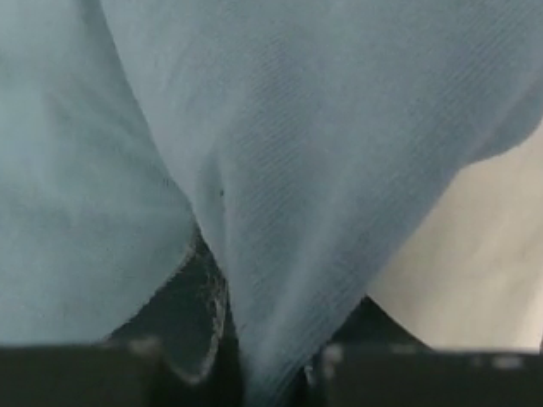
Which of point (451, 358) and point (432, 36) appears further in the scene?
point (432, 36)

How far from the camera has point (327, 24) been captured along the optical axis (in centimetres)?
9.8

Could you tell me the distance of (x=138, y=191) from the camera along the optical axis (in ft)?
0.523

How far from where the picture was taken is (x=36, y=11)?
0.496 ft

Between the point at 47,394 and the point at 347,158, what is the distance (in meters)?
0.061

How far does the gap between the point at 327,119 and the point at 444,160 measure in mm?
18

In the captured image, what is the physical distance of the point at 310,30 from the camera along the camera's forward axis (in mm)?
100

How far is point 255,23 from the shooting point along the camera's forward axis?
105 mm

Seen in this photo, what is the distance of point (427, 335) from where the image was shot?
0.602ft

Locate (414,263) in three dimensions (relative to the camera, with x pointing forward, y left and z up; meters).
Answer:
(0.184, -0.039, -0.016)

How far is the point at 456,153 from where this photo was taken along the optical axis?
83mm

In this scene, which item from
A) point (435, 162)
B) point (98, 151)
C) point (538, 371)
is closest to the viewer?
point (538, 371)

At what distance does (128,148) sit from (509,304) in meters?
0.105

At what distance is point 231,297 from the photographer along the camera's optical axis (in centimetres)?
9.3

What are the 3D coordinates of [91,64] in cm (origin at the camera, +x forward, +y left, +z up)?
(14.9, 4.0, 3.1)

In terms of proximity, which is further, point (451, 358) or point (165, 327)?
point (165, 327)

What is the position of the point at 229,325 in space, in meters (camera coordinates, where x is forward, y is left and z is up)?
(0.086, 0.005, -0.015)

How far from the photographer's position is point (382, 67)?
9.1 centimetres

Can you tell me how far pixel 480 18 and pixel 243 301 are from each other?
0.048 metres

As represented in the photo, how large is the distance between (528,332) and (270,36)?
114mm

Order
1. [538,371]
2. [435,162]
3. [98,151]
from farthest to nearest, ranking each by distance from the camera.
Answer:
[98,151]
[435,162]
[538,371]
